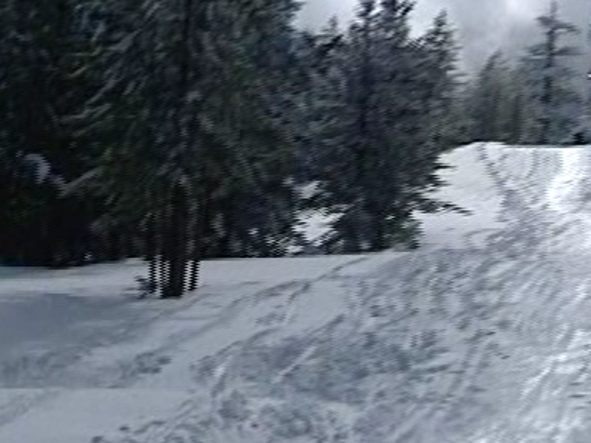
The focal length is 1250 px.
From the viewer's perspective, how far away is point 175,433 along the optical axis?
9882 millimetres

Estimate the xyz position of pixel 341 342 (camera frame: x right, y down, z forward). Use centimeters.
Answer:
(55, 144, 1475)

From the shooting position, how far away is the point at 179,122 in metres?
23.3

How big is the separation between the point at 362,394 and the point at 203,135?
12.3 m

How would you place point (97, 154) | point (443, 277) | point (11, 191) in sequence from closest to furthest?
point (443, 277)
point (97, 154)
point (11, 191)

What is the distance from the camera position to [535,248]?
24231 mm

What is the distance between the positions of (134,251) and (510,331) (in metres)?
27.7

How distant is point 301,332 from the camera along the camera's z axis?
618 inches

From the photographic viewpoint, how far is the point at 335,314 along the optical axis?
55.7 ft

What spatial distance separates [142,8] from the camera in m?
24.1

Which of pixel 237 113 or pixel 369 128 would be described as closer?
pixel 237 113

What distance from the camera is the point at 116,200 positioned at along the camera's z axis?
968 inches

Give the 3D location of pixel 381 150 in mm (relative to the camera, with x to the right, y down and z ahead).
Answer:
(2819, -2328, 40846)

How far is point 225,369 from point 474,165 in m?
55.5

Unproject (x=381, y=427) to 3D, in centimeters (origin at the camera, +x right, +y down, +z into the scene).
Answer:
(72, 172, 1037)

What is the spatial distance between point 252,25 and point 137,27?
2.29m

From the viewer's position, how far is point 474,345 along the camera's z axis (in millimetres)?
13926

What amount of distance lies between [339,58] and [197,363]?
2954 cm

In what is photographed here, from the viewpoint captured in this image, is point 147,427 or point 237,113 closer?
point 147,427

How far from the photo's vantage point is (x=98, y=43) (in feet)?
92.1

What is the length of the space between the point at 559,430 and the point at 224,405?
3076 millimetres

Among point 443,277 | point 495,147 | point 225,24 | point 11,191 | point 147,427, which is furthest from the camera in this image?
point 495,147

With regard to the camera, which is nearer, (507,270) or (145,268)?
(507,270)
